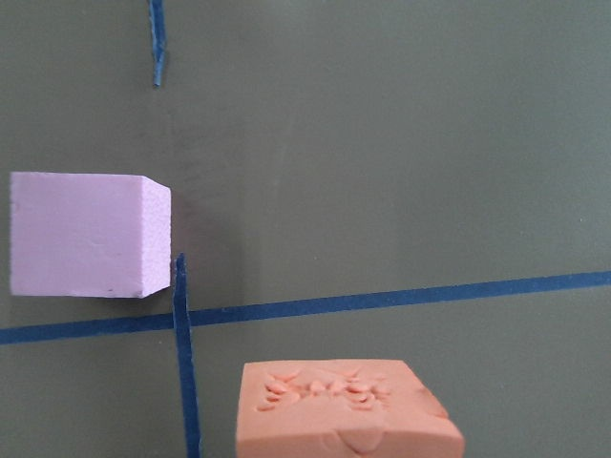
[request] Find the depth of point (523, 88). [centimeters] Return JSON.
[reply] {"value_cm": 29.7}
[request] Find the depth of point (74, 283). [centimeters] Return JSON.
[reply] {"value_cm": 21.5}
[request] Find the depth of point (607, 332). [centimeters] Return JSON.
[reply] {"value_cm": 30.0}
[request] Find the depth of point (393, 385). [centimeters] Return JSON.
[reply] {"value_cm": 15.0}
[request] Find the depth of point (82, 171). [centimeters] Return JSON.
[reply] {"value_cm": 27.3}
[request] Find the depth of point (481, 388). [centimeters] Return JSON.
[reply] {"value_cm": 29.2}
